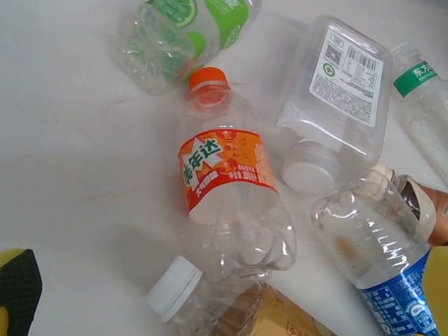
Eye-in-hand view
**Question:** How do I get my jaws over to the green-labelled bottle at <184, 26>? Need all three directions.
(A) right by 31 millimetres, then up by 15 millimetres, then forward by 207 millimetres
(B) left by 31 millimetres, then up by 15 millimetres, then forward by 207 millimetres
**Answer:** (B) left by 31 millimetres, then up by 15 millimetres, then forward by 207 millimetres

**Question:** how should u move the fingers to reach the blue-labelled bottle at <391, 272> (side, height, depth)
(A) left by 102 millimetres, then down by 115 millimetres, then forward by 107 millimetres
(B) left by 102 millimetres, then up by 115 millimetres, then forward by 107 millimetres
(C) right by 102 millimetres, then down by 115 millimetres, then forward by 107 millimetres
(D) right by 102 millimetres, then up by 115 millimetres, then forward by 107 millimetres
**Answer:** (C) right by 102 millimetres, then down by 115 millimetres, then forward by 107 millimetres

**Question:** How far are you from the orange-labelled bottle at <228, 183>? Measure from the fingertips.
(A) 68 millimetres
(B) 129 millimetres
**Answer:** (B) 129 millimetres

